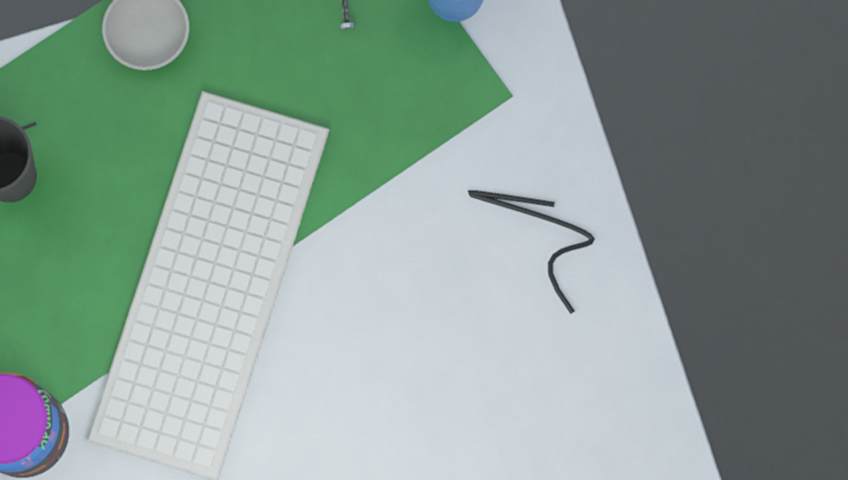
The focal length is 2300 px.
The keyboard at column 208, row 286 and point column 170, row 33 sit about 0.26 metres from each other.
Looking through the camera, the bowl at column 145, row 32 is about 2.27 metres away.
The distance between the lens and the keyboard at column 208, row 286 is 2.22 metres.
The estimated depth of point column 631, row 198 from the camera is 3.12 metres.
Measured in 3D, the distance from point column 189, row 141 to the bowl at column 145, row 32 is 0.12 metres.
